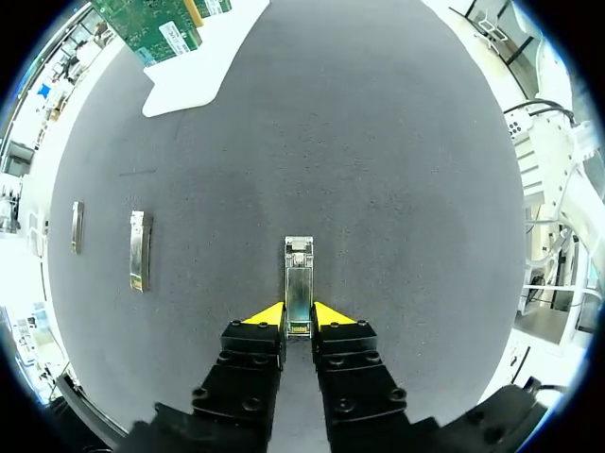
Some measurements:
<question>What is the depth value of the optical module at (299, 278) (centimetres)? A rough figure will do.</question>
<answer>around 11 centimetres</answer>
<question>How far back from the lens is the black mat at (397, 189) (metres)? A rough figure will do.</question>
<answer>around 0.11 metres</answer>
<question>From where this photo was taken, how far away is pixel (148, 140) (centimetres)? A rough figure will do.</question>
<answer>around 11 centimetres</answer>
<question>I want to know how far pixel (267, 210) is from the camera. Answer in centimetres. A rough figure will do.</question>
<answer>around 11 centimetres</answer>
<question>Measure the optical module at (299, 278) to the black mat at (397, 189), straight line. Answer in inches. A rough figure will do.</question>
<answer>around 3 inches</answer>
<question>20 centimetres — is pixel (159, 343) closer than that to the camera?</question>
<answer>yep</answer>
